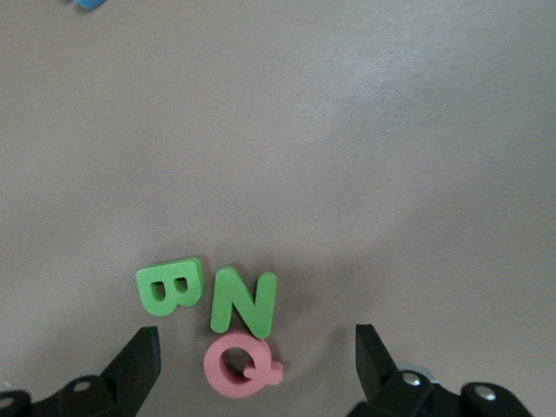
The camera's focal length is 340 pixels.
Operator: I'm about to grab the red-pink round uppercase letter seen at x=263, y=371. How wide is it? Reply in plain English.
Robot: The physical width of the red-pink round uppercase letter seen at x=263, y=371 comes out to 34 millimeters.
